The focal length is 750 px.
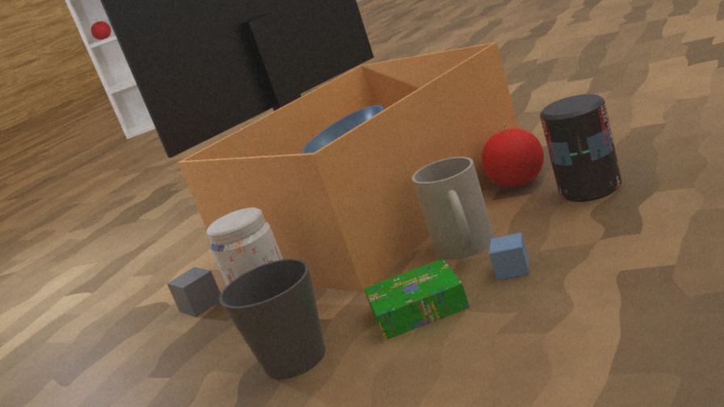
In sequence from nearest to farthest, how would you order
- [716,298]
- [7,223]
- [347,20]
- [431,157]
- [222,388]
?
[716,298] → [222,388] → [431,157] → [347,20] → [7,223]

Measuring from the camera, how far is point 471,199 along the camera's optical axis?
82.1 cm

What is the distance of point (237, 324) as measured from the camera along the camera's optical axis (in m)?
0.701

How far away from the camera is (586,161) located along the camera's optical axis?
849 millimetres

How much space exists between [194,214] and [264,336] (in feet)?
2.269

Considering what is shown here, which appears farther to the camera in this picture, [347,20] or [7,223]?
[7,223]

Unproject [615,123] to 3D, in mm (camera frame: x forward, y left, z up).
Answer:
(1086, -369, 117)

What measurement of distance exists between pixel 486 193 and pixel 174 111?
23.37 inches

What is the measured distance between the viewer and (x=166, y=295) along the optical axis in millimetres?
1024

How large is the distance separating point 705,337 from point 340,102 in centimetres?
71.0

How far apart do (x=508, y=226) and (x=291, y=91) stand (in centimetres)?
66.8

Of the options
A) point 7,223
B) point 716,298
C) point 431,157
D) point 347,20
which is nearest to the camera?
point 716,298

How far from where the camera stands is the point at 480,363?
64.2 cm

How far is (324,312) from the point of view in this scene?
2.702 feet

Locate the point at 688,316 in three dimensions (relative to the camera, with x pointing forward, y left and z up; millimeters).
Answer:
(611, -268, -92)

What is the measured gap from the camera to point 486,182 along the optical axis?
101.1 cm

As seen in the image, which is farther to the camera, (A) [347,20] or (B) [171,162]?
(B) [171,162]

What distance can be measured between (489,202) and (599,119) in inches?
7.36

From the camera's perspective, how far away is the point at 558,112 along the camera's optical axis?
0.850 metres

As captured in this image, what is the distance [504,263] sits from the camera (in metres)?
0.756

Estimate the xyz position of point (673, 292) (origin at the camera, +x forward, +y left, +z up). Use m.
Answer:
(0.648, -0.271, -0.078)

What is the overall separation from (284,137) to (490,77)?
0.306m

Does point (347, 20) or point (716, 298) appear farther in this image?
point (347, 20)
